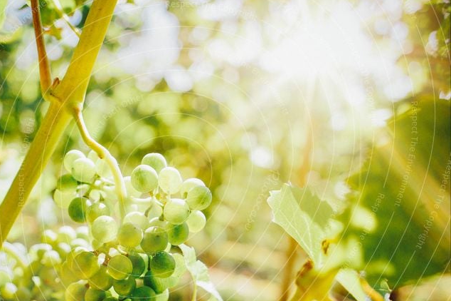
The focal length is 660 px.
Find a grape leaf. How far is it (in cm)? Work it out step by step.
Pixel: (303, 219)
Edges: (281, 187), (324, 263)
Size in the image = √((324 − 281)² + (263 − 187)²) = 87 px
Actual size ≈ 5.0 cm
Depth = focal length × actual size ÷ size in the image = 660 × 5.0 ÷ 87 = 37.9 cm
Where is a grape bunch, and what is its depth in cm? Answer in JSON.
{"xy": [124, 257], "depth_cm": 32.7}
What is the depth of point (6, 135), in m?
0.519
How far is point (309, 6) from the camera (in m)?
0.513
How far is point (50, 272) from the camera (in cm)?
37.2
